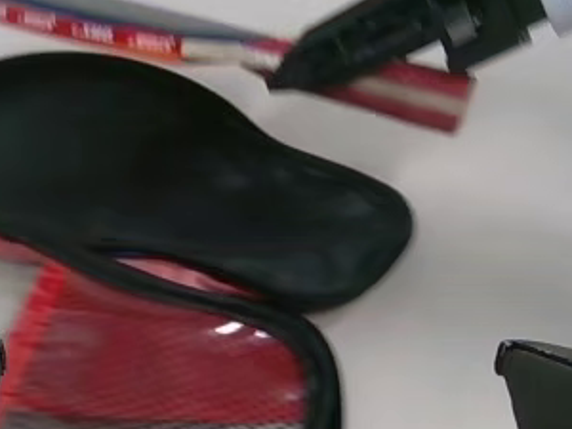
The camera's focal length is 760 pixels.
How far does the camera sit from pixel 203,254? approx. 30.7 cm
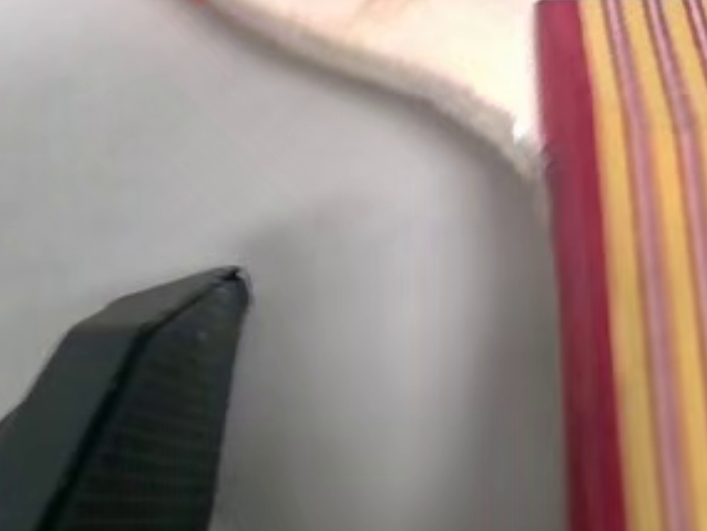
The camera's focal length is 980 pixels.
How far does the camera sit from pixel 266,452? approx. 10.6 cm
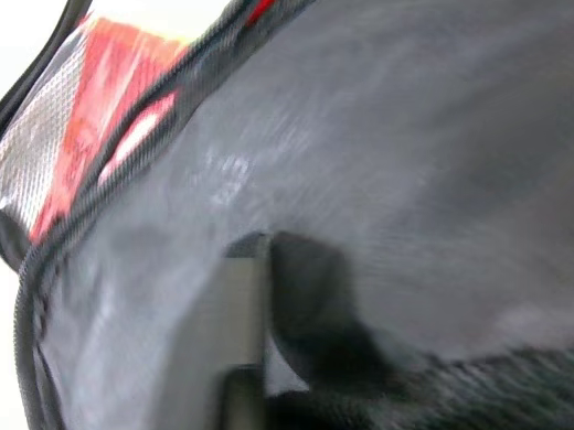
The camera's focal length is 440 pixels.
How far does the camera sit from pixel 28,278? approx. 13.4 cm
